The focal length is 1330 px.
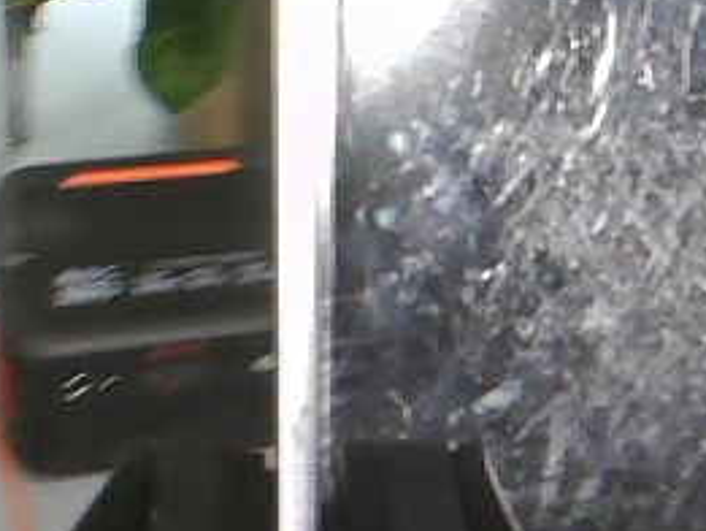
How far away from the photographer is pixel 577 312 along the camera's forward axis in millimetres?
172

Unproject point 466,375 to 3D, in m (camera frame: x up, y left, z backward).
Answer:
(-0.014, -0.014, -0.172)

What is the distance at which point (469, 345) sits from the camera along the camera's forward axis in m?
0.17

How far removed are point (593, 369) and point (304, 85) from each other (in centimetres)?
5.4

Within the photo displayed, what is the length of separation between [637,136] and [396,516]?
0.258 feet

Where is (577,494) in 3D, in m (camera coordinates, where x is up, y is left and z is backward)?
(-0.029, -0.029, -0.178)

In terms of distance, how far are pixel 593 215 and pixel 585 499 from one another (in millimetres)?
37

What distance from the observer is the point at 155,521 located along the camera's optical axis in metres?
0.11

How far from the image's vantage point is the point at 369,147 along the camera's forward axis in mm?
173

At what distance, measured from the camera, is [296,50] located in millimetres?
152

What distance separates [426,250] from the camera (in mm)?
171

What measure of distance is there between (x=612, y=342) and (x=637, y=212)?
1.7cm

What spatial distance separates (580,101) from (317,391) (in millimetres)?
55

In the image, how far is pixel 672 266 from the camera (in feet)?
0.57

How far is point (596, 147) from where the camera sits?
0.564 ft

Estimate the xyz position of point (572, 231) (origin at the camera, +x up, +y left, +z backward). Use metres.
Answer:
(0.004, -0.027, -0.171)

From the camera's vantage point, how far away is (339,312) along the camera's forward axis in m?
0.17
